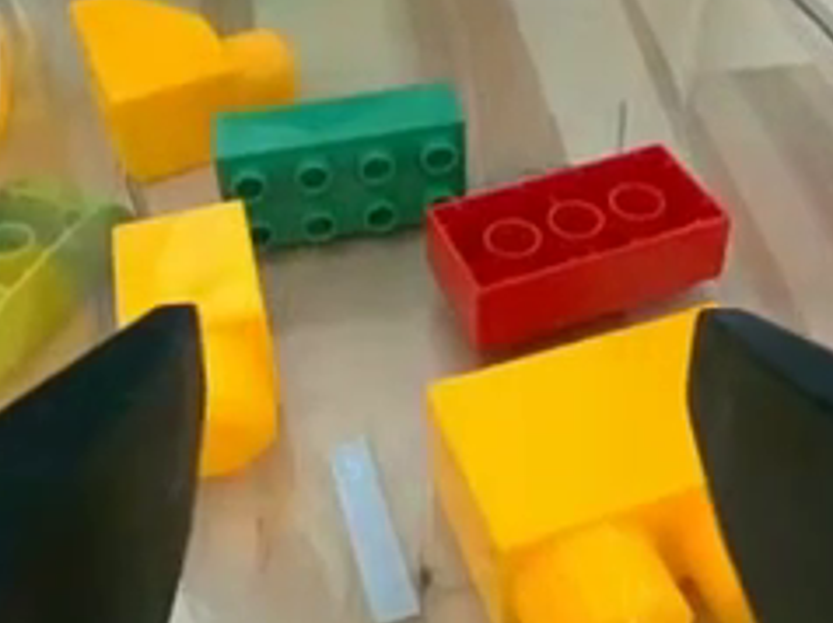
camera-to-green brick at pixel (337, 166) distance: 28.5 centimetres.
the green brick at pixel (337, 166) end-to-end length: 6.2 centimetres.
